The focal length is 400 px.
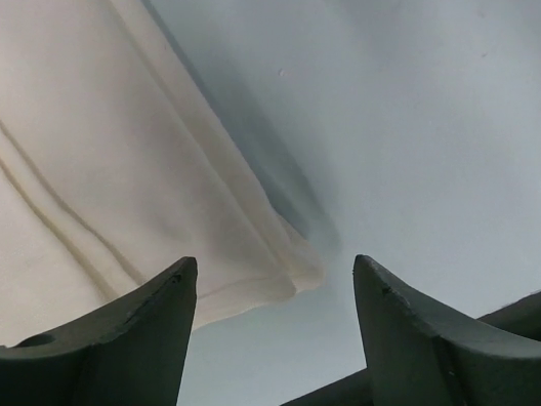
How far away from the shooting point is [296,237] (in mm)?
173

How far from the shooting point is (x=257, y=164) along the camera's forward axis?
0.543 feet

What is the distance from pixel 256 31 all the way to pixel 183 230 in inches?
3.37

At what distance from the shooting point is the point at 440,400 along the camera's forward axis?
0.070 meters

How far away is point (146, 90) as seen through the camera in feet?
0.528

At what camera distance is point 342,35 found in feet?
0.487

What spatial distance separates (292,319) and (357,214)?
59 millimetres

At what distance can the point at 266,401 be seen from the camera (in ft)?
0.657

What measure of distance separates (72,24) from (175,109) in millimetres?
50

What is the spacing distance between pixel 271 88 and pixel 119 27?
62mm

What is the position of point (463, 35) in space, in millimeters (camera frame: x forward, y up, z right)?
(145, 61, 70)

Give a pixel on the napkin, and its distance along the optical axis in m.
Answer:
(61,144), 0.169 m

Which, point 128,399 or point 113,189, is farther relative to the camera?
point 113,189

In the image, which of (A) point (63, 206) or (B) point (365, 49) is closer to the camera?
(B) point (365, 49)

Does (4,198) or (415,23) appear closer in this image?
(415,23)

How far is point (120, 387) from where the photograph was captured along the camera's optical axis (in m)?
0.078

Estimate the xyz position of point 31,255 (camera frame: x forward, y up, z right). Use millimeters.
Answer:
(186, -25, -111)

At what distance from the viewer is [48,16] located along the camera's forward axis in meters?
0.157
